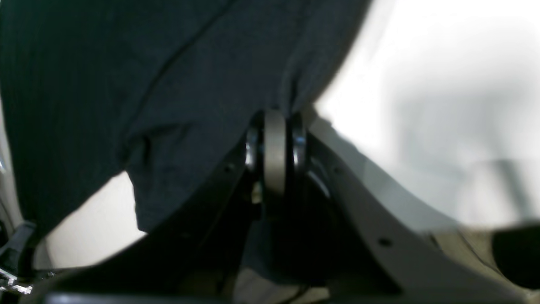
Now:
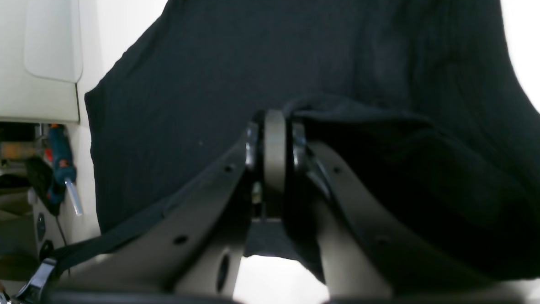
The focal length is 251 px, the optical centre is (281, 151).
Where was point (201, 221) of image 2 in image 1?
on the gripper
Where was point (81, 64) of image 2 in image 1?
out of view
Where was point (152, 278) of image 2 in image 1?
on the gripper
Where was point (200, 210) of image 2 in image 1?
on the gripper
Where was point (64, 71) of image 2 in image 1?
out of view
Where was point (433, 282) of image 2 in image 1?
on the gripper
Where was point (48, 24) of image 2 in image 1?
out of view
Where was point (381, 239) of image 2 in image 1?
on the gripper
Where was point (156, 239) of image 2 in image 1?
on the gripper
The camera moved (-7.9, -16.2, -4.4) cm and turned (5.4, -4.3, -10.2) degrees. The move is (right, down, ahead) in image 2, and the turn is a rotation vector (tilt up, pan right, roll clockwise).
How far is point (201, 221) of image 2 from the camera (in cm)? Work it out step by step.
Same point in image 1: it moves with the camera, so can't triangulate
Estimated depth ≈ 6.4 cm
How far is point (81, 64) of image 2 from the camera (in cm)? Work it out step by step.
Same point in image 1: out of view, so can't triangulate
Estimated depth ≈ 55.8 cm
